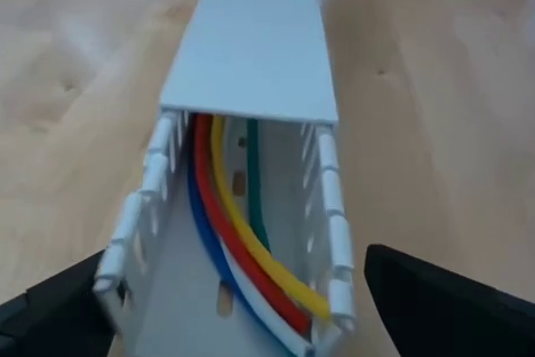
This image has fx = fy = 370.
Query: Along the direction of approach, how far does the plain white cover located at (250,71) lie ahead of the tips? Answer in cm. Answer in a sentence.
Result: Along the gripper's pointing direction, the plain white cover located at (250,71) lies ahead of the fingertips by 3.2 cm.
